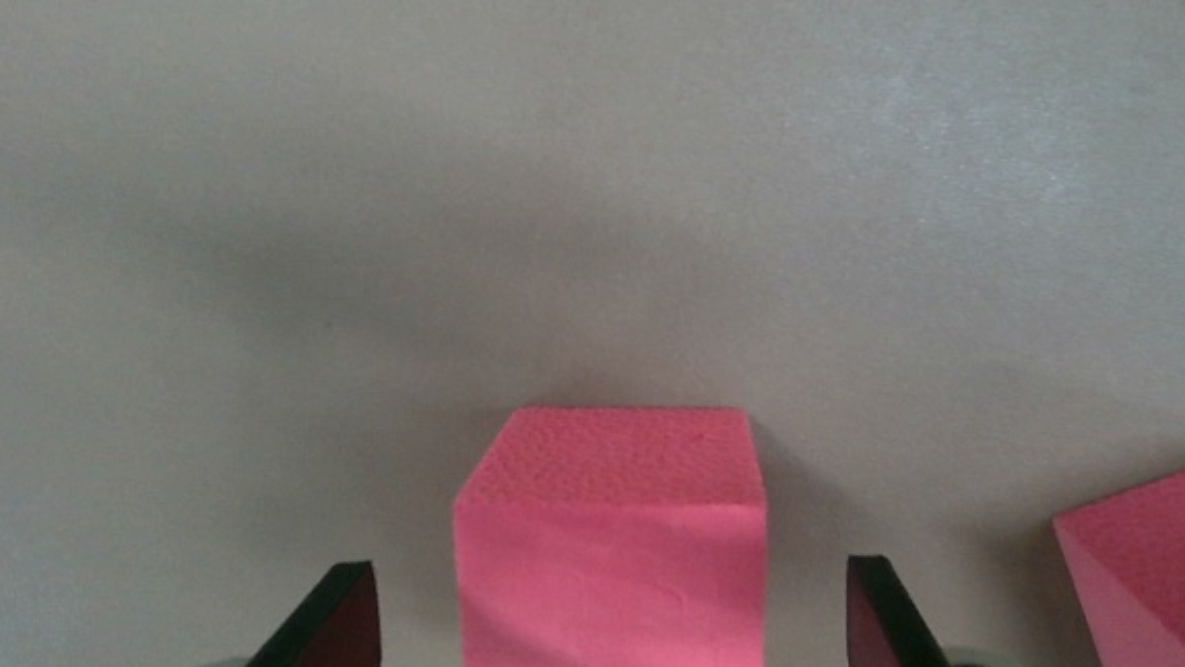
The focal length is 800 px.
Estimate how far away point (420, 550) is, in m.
0.21
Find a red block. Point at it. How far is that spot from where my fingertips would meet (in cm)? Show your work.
Where the fingertips would meet: at (612, 575), depth ≈ 16.4 cm
Red block: at (612, 583), depth ≈ 14.9 cm
Ahead = object depth − fingertip depth = 14.9 − 16.4 = -1.5 cm
Right of the fingertips ≈ 0.1 cm
Down from the fingertips ≈ -0.4 cm
Straight-line distance = √(ahead² + right² + down²) = √((-1.5)² + 0.1² + (-0.4)²) = 1.6 cm
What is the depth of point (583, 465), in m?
0.17
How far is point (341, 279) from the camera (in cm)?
20.2
